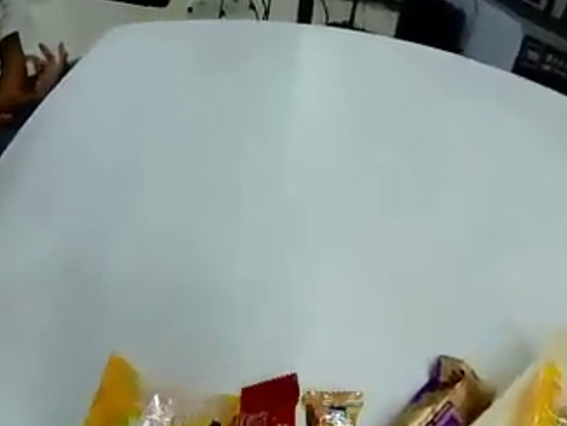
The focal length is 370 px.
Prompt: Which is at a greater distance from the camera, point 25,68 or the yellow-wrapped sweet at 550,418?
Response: point 25,68

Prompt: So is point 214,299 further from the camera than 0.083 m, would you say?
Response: yes

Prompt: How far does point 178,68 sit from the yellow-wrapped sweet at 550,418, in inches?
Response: 17.3 in

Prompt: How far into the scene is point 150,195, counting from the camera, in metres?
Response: 0.237 m

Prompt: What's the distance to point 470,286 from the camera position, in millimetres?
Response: 213 mm

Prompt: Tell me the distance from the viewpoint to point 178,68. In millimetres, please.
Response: 372 mm

